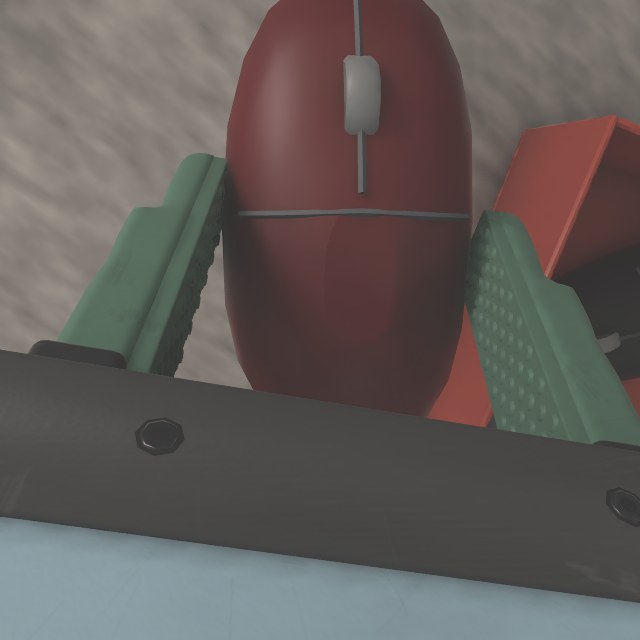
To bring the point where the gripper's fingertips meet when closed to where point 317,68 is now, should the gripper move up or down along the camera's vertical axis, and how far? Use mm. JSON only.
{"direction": "up", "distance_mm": 28}

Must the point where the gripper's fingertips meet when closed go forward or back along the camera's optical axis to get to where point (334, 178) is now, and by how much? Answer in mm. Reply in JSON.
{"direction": "back", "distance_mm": 25}

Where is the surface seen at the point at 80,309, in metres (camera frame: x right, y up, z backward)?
(-0.036, 0.002, -0.091)

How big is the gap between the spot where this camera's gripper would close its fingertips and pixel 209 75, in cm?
13.6

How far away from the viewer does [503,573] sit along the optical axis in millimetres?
56

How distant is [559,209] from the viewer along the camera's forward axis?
0.22 metres

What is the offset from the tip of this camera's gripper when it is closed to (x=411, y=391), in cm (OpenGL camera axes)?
(1.3, -4.2, 1.4)

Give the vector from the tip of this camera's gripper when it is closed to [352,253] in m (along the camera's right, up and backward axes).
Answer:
(-0.001, -0.011, 0.024)

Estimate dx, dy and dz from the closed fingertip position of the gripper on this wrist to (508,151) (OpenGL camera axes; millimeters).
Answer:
(78, 51, -120)

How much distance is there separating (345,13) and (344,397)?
0.09m

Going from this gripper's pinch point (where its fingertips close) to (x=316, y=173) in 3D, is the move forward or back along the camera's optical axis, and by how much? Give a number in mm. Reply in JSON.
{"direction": "back", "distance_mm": 25}

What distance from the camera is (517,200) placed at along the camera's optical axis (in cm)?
25.2

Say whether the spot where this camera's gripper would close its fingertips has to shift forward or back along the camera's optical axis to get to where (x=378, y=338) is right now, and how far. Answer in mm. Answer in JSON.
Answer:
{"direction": "back", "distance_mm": 21}

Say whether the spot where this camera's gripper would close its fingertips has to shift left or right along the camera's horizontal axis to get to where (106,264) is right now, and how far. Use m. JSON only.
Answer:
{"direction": "left", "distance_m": 0.044}

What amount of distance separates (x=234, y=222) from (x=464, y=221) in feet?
0.17

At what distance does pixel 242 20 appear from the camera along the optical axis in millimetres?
246

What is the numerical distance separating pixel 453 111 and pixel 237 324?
6.9 centimetres

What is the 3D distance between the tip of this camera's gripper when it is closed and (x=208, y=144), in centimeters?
12.9

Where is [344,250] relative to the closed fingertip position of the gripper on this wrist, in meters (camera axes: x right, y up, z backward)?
(-0.002, -0.011, 0.024)

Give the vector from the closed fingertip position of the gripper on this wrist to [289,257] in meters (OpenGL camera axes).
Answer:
(-0.014, -0.012, 0.022)
